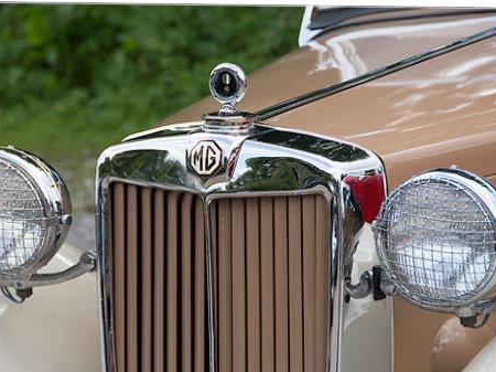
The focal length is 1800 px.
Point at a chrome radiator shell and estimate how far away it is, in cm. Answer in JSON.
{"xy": [268, 178], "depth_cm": 240.8}
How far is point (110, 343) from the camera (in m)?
2.593
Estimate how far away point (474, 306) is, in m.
2.354
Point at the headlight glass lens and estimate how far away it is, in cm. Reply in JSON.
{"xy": [440, 240], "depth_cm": 230.9}
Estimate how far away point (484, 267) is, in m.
2.305
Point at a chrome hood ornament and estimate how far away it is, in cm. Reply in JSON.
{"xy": [228, 97], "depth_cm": 245.2}
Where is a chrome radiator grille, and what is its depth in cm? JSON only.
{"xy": [243, 311], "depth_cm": 247.0}
